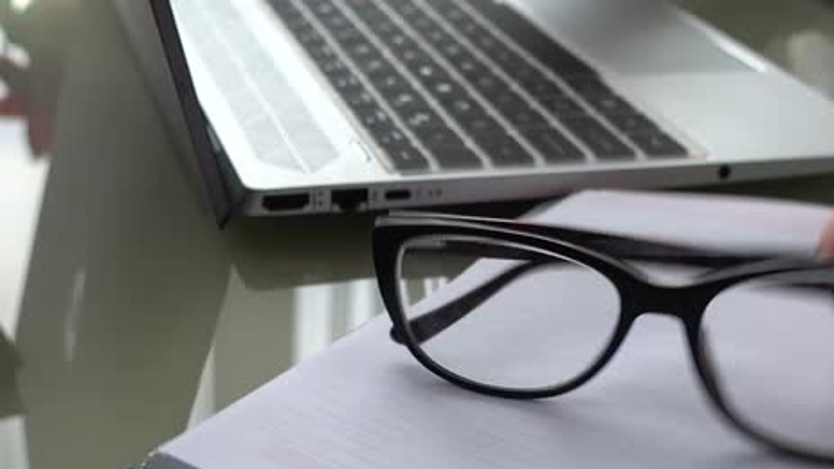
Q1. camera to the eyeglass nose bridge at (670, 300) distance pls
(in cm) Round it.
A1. 37 centimeters

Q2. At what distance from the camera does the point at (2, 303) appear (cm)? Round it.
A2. 40 centimeters

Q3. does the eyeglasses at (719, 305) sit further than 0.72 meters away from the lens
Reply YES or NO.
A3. NO

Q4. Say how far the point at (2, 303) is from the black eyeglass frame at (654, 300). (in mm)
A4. 151 millimeters

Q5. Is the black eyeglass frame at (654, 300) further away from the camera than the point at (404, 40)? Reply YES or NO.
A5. NO

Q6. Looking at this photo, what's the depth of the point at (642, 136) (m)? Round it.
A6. 0.50 meters

